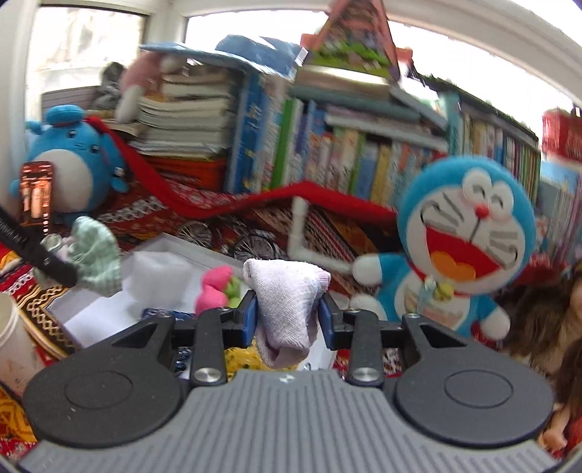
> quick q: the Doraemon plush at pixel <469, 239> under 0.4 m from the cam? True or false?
true
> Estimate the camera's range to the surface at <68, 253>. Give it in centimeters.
Roughly 17.7 cm.
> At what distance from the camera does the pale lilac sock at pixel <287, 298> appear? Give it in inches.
The depth is 4.9 in.
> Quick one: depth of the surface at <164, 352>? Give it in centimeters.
6.8 cm, roughly.
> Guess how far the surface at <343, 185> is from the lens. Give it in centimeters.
Its depth is about 44.5 cm.
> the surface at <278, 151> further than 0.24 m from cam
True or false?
true
